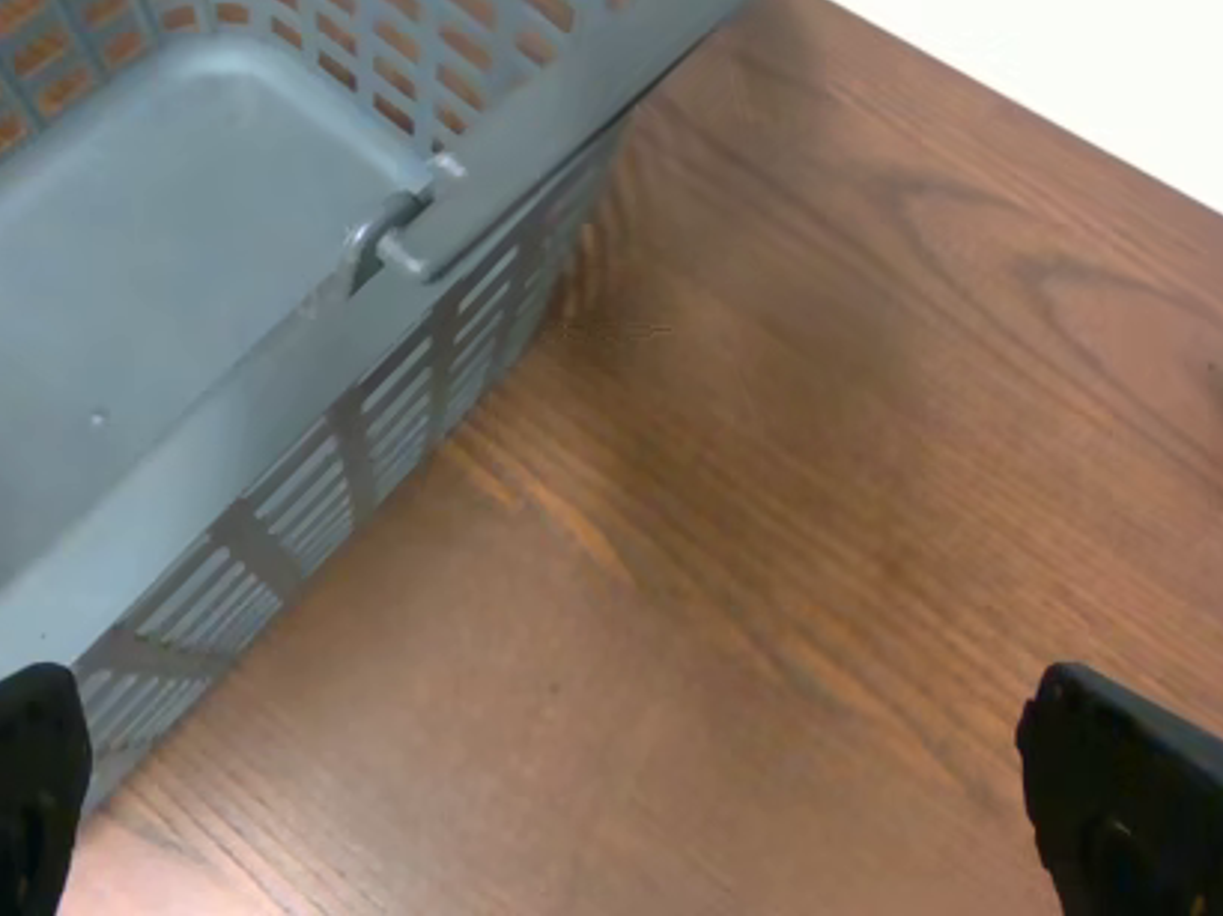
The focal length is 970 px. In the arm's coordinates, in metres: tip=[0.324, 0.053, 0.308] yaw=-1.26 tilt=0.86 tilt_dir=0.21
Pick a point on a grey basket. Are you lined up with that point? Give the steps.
Grey basket: pixel (153, 105)
Spot straight below the gripper: (452, 774)
Offset right in the picture: about -0.156 m
Offset up in the picture: about 0.294 m
Picture right, in the arm's axes = (cos(yaw), sin(yaw)) = (cos(-1.26), sin(-1.26)) = (0.306, -0.952)
Picture up, in the arm's axes = (-sin(yaw), cos(yaw)) = (0.952, 0.306)
Move = offset right * picture right + offset up * picture up = -0.156 * (0.306, -0.952) + 0.294 * (0.952, 0.306) = (0.232, 0.238) m
Target = tip + move = (0.324, 0.053) + (0.232, 0.238) = (0.556, 0.291) m
Distance to move = sqrt(0.232^2 + 0.238^2) = 0.332 m
Lined up (within 0.02 m)? 0.332 >= 0.02, so no
